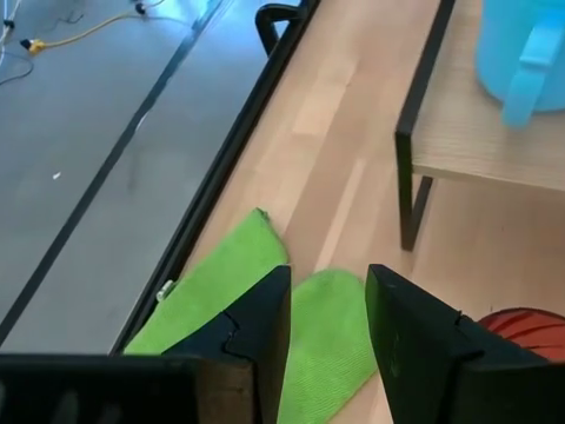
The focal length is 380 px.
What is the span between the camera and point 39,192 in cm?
202.7

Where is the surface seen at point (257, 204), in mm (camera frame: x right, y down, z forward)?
(-30, -9, 460)

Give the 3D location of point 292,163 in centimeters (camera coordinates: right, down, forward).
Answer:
(1.3, -6.1, 47.5)

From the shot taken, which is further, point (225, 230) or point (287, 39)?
point (287, 39)

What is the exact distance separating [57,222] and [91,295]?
0.496m

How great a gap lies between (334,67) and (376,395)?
0.420 meters

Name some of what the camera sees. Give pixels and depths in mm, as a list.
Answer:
- light-blue mug (552, 48): 172 mm
- green cloth (230, 272): 405 mm

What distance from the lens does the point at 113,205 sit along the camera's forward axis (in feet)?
6.009

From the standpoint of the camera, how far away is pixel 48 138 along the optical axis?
2243mm

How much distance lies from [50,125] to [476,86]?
258.0 cm

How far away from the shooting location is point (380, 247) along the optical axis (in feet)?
1.279

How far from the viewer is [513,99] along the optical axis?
0.647 feet

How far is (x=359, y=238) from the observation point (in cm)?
40.1

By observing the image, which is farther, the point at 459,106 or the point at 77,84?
the point at 77,84

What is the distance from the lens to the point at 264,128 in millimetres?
517

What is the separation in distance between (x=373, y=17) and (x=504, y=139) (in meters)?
0.408

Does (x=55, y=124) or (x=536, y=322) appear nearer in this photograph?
(x=536, y=322)

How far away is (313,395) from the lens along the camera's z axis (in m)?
0.328
